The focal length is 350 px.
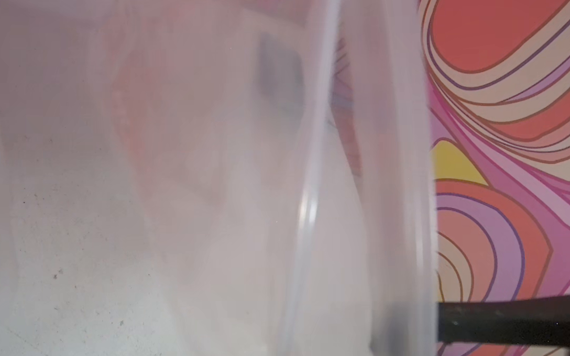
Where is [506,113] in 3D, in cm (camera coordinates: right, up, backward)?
(32.0, 8.5, -54.0)

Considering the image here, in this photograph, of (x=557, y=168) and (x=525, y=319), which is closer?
(x=525, y=319)

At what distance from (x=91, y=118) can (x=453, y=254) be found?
56.4 centimetres

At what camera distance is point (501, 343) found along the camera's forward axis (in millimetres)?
99

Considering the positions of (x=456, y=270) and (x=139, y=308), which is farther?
(x=456, y=270)

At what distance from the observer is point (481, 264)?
57.1cm

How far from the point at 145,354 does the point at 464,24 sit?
0.601m

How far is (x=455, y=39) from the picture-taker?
57.9 cm

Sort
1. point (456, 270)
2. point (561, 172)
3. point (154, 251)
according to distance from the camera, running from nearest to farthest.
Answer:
point (154, 251), point (561, 172), point (456, 270)

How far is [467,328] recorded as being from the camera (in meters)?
0.098

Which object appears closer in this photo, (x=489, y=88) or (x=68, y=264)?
(x=68, y=264)

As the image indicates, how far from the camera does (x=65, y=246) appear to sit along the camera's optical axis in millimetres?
271

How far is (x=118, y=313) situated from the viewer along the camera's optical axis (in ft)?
0.927

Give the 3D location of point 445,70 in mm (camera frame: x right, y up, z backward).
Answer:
(252, 156, -591)

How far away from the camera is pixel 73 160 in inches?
11.77

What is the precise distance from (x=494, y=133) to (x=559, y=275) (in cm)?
20.7

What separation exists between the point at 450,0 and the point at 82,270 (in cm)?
61.4

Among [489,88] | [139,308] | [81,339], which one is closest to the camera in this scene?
[81,339]

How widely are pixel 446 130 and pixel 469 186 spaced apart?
0.299ft

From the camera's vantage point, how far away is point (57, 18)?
0.336m

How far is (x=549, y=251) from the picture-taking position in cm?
51.4

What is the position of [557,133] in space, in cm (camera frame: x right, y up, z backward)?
(36.5, 5.3, -50.4)

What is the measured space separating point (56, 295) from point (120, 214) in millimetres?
83
